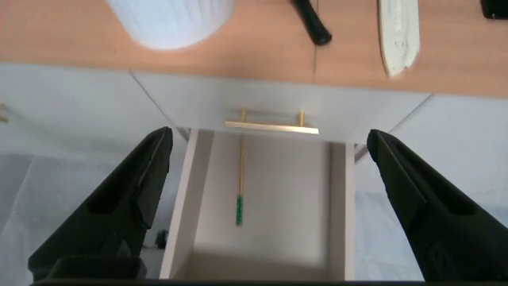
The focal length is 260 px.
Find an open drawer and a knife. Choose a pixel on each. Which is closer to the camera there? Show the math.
Open drawer: at (263, 214), depth ~ 64.4 cm
Knife: at (398, 36), depth ~ 30.6 cm
Compare the depths: 30.6 < 64.4
Closer: knife
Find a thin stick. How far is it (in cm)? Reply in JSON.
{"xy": [240, 208], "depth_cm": 64.9}
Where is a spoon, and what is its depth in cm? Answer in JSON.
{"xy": [311, 22], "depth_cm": 30.7}
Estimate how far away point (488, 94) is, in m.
0.285
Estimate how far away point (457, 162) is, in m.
0.486
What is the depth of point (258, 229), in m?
0.634
